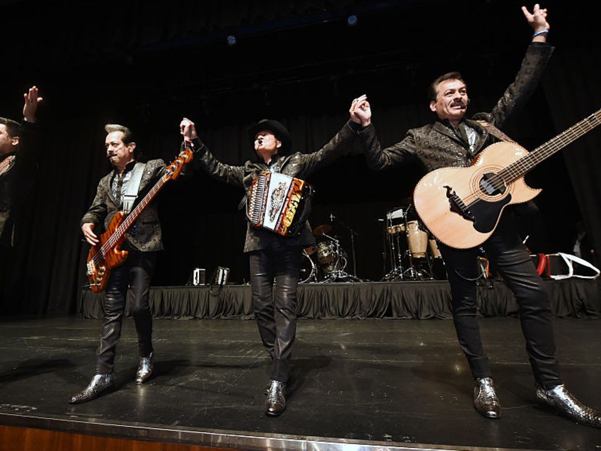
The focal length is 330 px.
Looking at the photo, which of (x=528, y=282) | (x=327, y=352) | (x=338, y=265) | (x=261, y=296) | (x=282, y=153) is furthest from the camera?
(x=338, y=265)

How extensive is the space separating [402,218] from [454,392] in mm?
6190

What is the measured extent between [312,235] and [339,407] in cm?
109

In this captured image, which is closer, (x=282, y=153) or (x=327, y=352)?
(x=282, y=153)

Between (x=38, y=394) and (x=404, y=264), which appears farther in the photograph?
(x=404, y=264)

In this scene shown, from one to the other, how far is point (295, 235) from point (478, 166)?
3.75 feet

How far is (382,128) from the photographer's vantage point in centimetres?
810

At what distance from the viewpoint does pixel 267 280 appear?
7.60ft

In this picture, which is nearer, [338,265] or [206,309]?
[206,309]

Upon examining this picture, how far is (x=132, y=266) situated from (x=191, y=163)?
36.6 inches

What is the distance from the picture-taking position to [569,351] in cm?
320

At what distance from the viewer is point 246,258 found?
10906 mm

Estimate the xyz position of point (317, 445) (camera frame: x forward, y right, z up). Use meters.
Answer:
(1.39, 0.06, -0.92)

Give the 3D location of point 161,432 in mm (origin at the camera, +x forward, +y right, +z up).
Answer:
(1484, -651, -967)

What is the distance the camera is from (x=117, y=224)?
2.33m

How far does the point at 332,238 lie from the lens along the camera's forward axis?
26.3 feet

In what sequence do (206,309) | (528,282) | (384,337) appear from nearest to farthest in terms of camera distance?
(528,282) → (384,337) → (206,309)

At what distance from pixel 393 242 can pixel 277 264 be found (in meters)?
7.80

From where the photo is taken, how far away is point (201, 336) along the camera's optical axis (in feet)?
14.6

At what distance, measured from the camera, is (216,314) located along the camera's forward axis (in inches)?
260

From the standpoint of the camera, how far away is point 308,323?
5665mm

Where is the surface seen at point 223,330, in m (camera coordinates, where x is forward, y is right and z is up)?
(4.98, -1.20, -1.62)

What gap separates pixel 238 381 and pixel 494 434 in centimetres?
160
